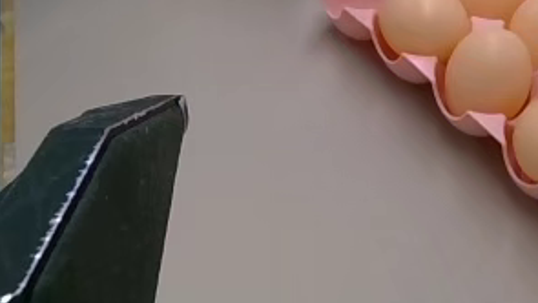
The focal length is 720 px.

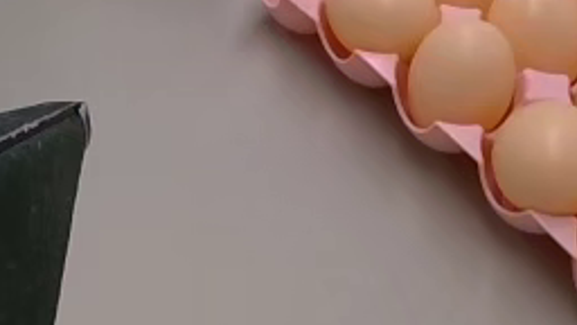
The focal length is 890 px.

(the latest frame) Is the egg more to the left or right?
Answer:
right
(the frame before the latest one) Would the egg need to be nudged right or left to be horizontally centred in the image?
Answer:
left
